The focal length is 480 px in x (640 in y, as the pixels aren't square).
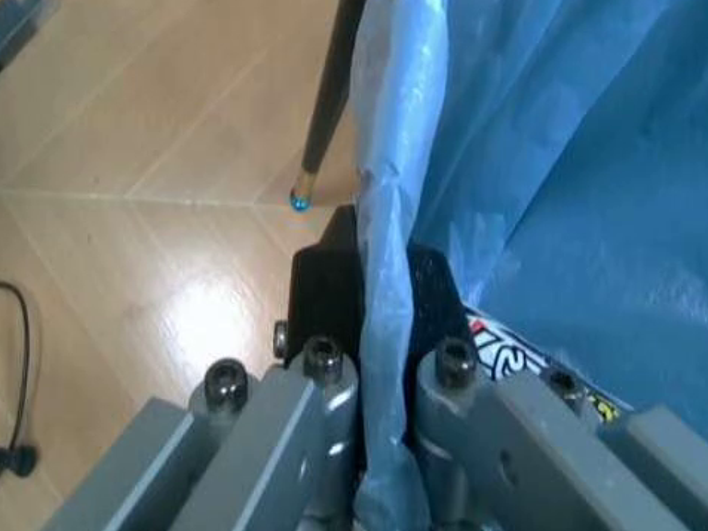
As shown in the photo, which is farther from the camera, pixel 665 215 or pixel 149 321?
pixel 149 321

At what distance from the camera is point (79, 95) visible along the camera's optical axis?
739mm

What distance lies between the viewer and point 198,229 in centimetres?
74.2

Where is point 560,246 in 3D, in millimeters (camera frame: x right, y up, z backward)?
(95, 7, -228)

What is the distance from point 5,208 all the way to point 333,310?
31.31 inches

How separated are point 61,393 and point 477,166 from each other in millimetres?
686

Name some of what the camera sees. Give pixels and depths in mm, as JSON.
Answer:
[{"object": "blue liner", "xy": [563, 100], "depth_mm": 192}]

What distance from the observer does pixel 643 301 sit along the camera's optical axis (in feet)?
0.709

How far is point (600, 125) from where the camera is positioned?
20.8 cm

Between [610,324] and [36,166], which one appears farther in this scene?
[36,166]

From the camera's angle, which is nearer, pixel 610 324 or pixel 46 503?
pixel 610 324

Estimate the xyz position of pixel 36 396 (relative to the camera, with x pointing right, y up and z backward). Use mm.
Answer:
(-456, -142, -667)

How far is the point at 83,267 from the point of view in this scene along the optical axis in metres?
0.703

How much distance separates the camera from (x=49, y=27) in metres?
0.746

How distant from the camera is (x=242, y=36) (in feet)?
2.632

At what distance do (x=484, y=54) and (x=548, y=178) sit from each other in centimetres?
7.2

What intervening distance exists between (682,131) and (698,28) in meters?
0.032

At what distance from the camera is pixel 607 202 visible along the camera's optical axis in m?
0.218
